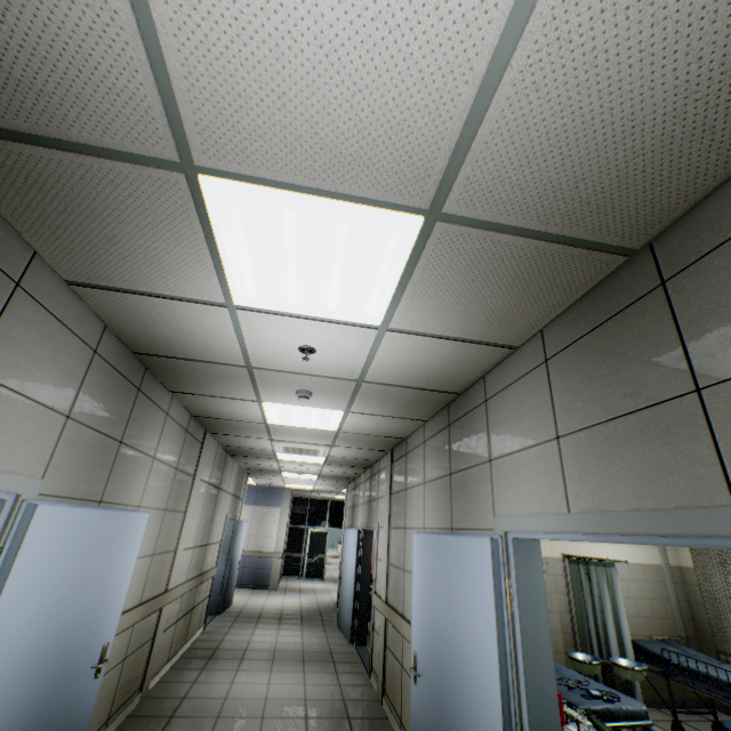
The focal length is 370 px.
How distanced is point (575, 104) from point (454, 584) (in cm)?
303

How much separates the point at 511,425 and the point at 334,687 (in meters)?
5.07

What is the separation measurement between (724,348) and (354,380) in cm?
253

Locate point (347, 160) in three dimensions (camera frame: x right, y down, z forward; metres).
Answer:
(-0.07, -0.77, 1.37)

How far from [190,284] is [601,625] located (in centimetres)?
648

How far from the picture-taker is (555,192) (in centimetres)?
143

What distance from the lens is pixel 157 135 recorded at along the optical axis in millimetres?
1326

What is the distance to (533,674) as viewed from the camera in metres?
2.12

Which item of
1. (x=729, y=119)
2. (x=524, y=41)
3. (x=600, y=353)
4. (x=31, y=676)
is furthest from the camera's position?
(x=31, y=676)

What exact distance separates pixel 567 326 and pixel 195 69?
2.10 meters

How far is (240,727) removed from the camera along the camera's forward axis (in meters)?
3.98

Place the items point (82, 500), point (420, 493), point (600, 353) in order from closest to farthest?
1. point (600, 353)
2. point (82, 500)
3. point (420, 493)

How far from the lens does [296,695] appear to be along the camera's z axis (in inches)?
190

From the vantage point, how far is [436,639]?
9.68 feet

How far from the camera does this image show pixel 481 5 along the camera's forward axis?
37.1 inches

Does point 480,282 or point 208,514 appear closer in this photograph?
point 480,282

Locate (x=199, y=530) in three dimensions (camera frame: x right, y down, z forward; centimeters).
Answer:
(-279, 277, 613)

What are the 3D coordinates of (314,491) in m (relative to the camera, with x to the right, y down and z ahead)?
(-1.99, 4.94, 14.30)

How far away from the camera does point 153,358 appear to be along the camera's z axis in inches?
126

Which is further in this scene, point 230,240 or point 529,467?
point 529,467

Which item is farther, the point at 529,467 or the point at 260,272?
the point at 529,467

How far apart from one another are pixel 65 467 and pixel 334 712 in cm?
437

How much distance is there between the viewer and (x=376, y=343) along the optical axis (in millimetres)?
2705
